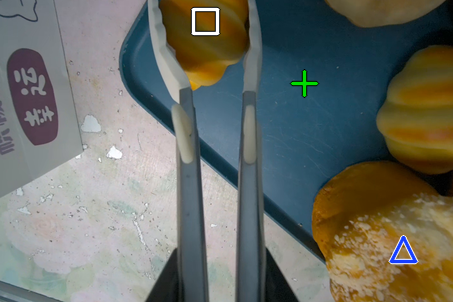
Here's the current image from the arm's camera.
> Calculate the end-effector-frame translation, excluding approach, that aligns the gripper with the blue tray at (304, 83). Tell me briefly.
Adjust 0.076 m to the right and 0.041 m up.
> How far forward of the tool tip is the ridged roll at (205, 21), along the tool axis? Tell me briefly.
About 0.081 m, forward only.
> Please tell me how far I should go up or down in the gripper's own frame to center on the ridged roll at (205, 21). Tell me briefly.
Approximately 0.086 m up.
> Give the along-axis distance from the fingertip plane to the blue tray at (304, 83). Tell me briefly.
About 0.120 m.
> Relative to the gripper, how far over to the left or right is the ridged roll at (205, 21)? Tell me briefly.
Close to 0.005 m to the left.
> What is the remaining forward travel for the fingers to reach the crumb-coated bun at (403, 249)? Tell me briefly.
Estimated 0.025 m.
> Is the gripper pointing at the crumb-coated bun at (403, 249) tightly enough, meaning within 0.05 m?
no
